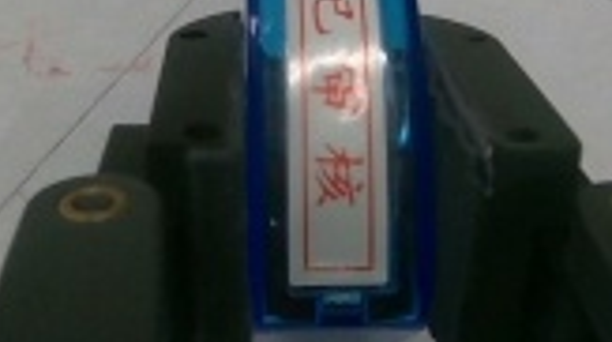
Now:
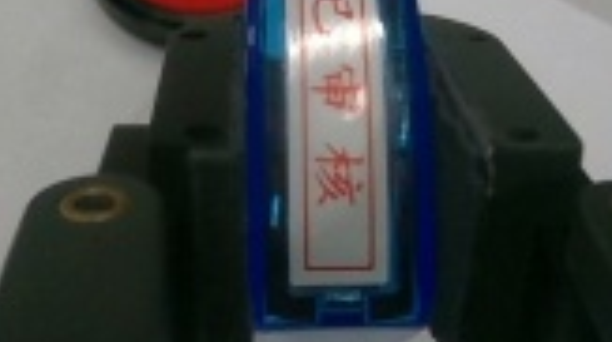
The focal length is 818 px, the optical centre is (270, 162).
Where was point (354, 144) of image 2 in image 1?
moved
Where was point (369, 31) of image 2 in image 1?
moved
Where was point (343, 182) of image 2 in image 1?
moved
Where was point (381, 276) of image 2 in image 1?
moved
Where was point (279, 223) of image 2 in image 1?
moved
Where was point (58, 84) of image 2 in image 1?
out of view
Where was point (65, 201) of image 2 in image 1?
on the gripper
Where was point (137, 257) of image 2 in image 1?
on the gripper
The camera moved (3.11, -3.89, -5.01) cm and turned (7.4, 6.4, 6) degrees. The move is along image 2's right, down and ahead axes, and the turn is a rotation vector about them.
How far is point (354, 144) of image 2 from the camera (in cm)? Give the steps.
Match in image 1: it moved, so can't triangulate
Estimated depth ≈ 10.0 cm
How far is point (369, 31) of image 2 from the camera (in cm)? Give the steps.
Match in image 1: it moved, so can't triangulate
Estimated depth ≈ 10.2 cm
